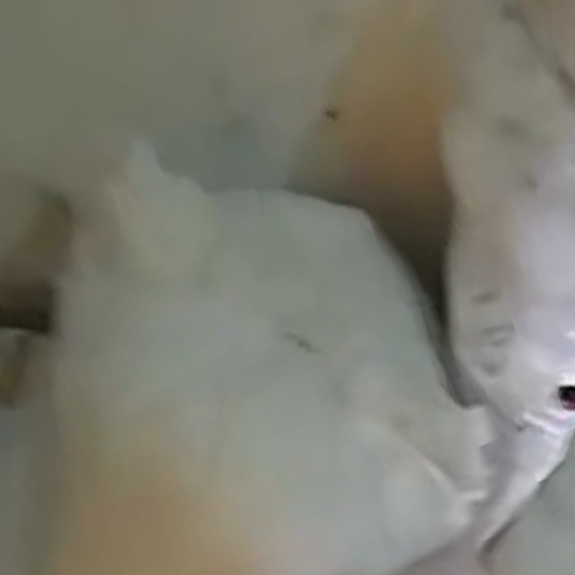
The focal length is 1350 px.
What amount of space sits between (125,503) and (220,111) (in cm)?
41.2

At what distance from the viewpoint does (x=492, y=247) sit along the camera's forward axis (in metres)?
1.23

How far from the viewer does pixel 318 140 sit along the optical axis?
4.752ft

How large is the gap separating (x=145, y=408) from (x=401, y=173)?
0.43 m

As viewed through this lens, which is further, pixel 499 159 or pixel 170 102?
pixel 170 102

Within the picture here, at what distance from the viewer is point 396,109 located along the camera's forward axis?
1433 millimetres

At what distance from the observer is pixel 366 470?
125.2 centimetres

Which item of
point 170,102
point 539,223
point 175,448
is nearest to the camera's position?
point 539,223

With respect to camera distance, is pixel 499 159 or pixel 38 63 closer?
pixel 499 159

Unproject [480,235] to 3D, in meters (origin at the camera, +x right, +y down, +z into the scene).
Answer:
(0.175, -0.047, 1.227)

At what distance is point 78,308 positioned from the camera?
1.28m

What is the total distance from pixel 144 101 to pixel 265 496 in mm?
417

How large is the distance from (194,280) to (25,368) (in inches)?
15.37

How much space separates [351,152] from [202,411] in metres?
0.37

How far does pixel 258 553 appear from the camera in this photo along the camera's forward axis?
125.2 cm

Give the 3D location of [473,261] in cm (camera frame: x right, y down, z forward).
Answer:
(17.2, -2.4, 124.7)

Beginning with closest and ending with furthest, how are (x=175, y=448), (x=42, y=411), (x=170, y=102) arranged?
(x=175, y=448)
(x=170, y=102)
(x=42, y=411)

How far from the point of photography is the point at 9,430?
62.77 inches

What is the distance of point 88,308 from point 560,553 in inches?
35.39

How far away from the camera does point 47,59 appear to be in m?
1.33

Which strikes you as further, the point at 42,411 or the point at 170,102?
the point at 42,411

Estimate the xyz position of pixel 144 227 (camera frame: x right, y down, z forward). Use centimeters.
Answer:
(-13.5, -5.6, 130.7)

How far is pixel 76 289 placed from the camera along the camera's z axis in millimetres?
1298
